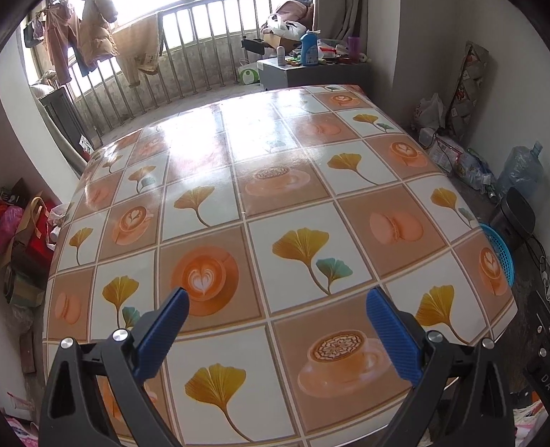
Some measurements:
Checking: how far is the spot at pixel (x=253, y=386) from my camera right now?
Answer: 0.128 m
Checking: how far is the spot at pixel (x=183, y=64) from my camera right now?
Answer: 1.643 m
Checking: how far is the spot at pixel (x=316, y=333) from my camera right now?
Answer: 0.150 m
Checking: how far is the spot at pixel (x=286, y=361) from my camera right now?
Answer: 0.138 m
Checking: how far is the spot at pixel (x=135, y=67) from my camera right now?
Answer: 1.380 m
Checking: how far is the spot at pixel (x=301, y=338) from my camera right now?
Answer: 0.149 m
